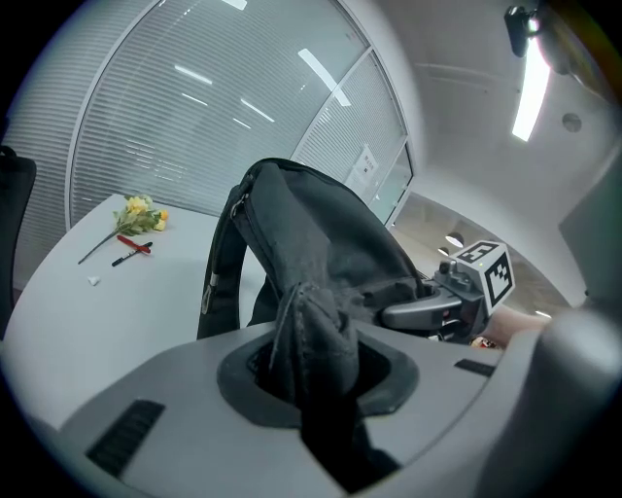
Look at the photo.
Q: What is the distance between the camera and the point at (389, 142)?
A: It's 47.2 in away.
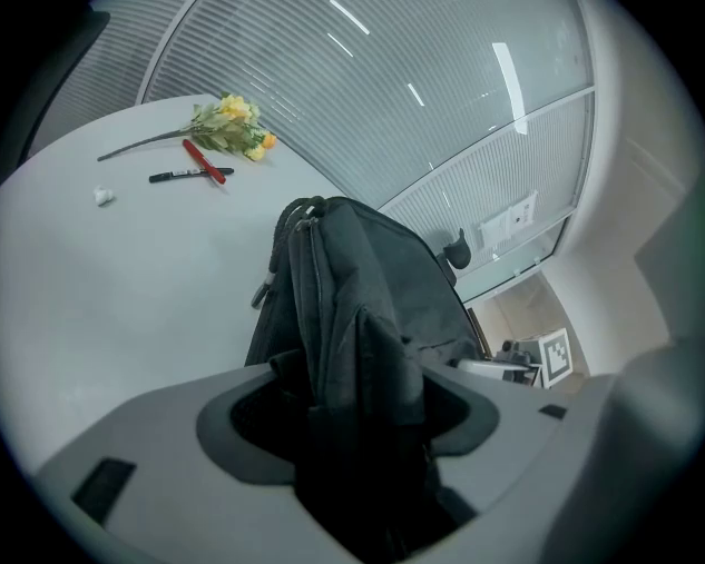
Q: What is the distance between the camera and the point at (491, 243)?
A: It's 40.4 in away.
